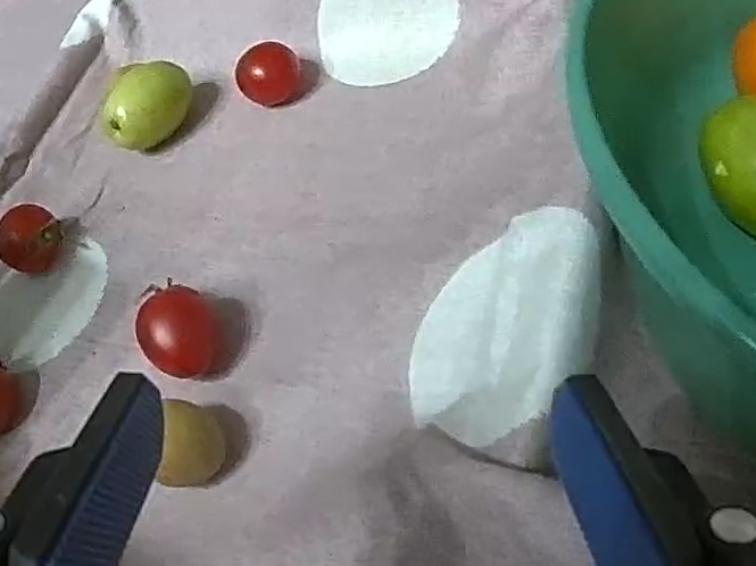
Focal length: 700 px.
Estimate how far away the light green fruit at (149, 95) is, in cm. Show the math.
Actual size: about 4.2 cm
Endpoints: (129, 147), (164, 61)
Size in the image = sqrt((164 - 129)^2 + (147 - 61)^2) = 93 px
Distance = focal length * actual size / size in the image = 700 * 4.2 / 93 = 31.6 cm
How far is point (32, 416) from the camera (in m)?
0.232
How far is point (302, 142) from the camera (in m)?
0.288
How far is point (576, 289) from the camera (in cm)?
16.7
